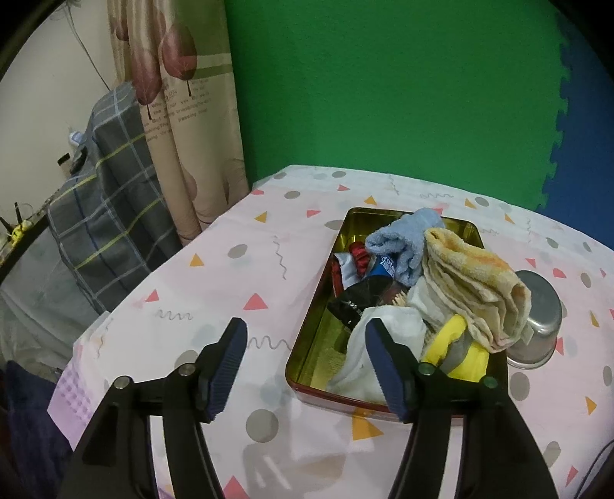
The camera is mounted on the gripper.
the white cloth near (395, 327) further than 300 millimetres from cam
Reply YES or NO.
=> NO
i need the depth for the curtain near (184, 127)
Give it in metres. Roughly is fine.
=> 0.37
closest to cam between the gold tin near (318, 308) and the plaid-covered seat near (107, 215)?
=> gold tin
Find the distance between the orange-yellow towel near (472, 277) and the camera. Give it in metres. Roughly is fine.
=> 0.14
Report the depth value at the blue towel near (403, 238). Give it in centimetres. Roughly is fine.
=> 20
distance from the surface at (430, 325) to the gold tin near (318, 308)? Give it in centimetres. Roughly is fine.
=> 10
